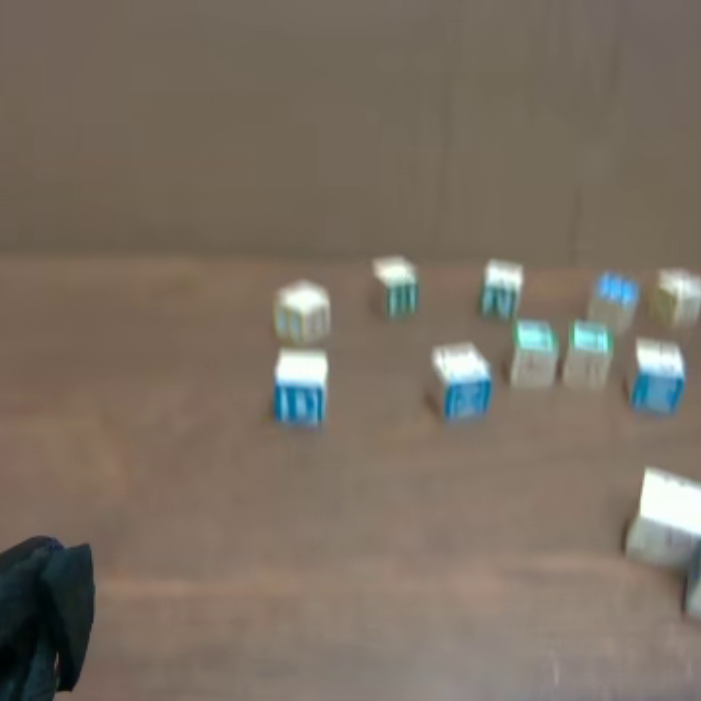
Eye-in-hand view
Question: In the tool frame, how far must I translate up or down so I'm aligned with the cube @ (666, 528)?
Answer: Move the gripper 13.6 cm down.

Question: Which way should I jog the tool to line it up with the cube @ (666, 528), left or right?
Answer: Right, as far as I can tell.

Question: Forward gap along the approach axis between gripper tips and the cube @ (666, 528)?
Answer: About 16.3 cm, forward only.

